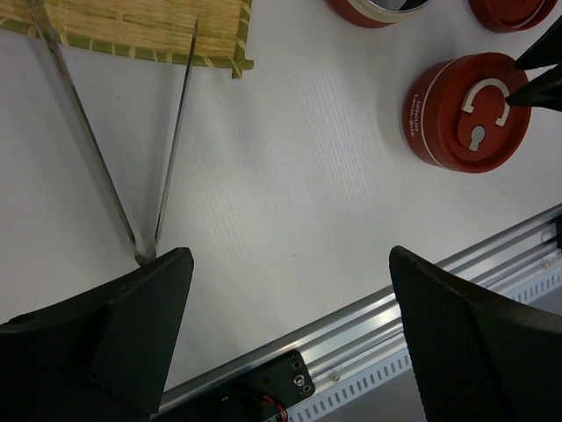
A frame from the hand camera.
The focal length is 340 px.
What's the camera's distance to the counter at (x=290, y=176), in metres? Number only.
0.359
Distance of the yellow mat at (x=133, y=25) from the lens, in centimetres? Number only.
28.0
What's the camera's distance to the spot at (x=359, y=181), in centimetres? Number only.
38.3
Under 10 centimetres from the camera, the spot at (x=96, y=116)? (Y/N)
N
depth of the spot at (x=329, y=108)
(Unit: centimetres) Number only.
35.2
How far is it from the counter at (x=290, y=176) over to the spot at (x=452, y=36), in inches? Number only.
9.2
